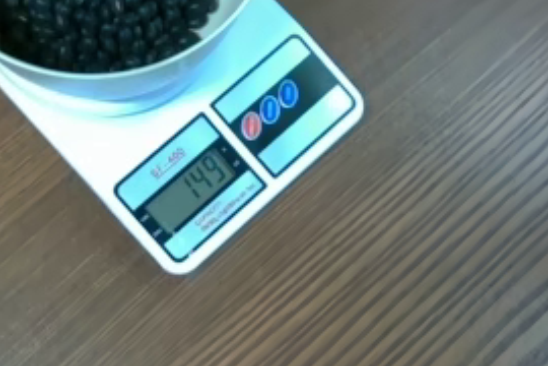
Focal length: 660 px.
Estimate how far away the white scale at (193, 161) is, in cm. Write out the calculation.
Real size: about 15.0 cm
Edges: (81, 174), (274, 0)
Size in pixels = sqrt((274 - 81)^2 + (174 - 0)^2) = 260 px
Distance = focal length * real size / size in pixels = 660 * 15.0 / 260 = 38.1 cm
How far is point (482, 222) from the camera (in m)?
0.387
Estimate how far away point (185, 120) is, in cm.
36.5
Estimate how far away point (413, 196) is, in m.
0.388
